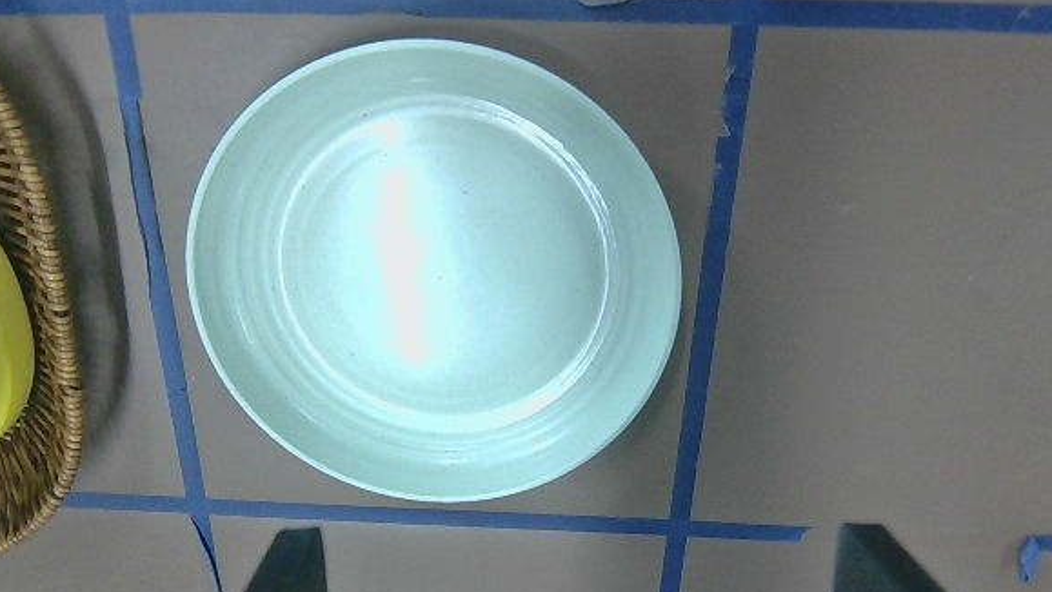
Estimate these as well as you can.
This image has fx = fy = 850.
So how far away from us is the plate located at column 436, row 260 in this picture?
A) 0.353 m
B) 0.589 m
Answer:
A
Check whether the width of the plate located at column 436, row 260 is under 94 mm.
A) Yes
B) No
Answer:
B
